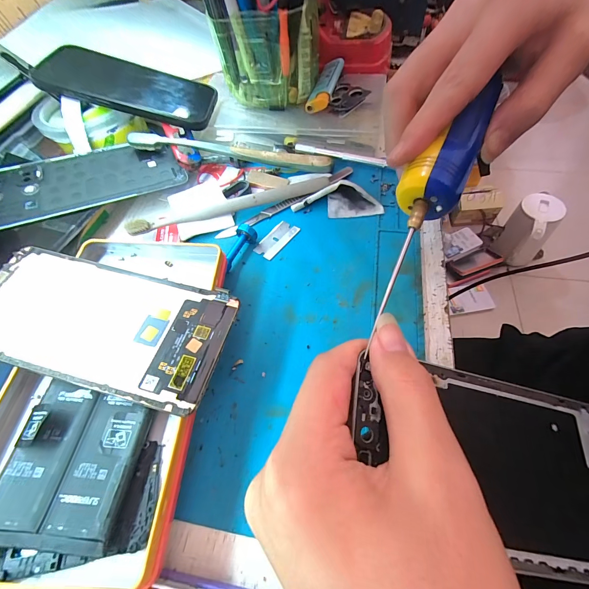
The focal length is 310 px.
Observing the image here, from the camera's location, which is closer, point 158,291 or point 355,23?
point 158,291

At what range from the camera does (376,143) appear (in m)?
0.296

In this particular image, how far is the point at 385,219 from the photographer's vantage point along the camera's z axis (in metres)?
0.251

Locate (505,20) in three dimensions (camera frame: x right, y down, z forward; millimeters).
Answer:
(101, -131, 139)

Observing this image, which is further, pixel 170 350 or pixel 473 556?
pixel 170 350

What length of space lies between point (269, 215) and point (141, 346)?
146mm

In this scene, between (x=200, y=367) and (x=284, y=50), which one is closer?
(x=200, y=367)

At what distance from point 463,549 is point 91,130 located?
0.367 metres

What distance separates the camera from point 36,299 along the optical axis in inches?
7.62

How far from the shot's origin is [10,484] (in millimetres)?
151

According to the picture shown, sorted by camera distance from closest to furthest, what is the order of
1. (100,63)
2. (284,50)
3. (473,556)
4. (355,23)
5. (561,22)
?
(473,556)
(561,22)
(284,50)
(100,63)
(355,23)

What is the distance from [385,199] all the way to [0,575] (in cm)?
30.9

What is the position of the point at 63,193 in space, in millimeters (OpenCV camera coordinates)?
(-185, -81, 249)

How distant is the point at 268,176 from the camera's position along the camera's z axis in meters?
0.284

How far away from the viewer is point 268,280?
0.232 meters

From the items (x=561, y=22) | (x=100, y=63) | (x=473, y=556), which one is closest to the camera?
(x=473, y=556)

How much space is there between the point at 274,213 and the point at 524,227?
1.257 m

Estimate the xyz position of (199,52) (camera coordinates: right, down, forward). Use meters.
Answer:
(-0.114, -0.293, 0.362)

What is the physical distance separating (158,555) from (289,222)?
21.6cm

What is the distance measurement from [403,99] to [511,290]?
1.261 metres

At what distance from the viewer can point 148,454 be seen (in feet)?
0.537

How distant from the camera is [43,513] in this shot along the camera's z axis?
14.5 cm

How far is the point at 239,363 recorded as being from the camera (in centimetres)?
20.0
